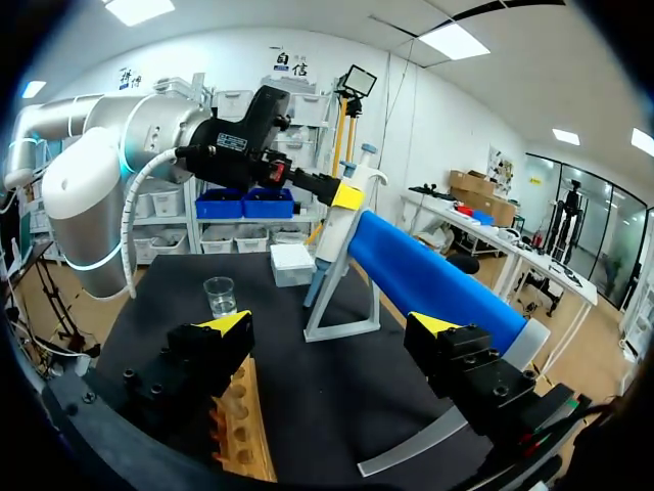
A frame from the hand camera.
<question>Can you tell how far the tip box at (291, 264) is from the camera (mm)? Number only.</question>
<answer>553</answer>
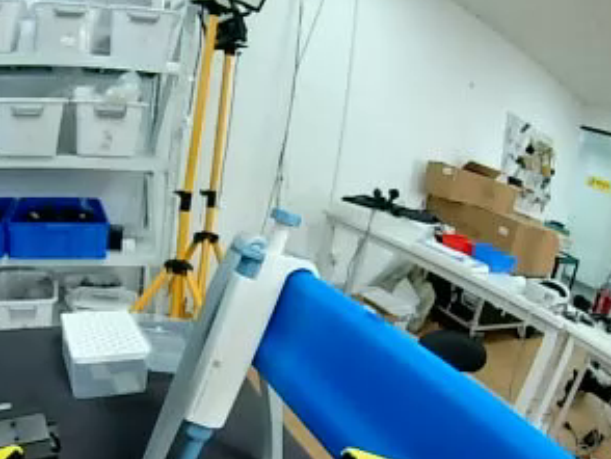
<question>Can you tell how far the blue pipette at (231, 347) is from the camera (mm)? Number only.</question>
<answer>252</answer>
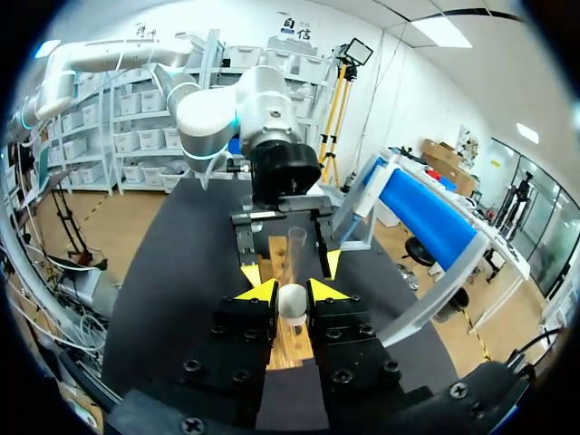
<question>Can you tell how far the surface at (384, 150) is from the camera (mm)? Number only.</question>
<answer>2234</answer>
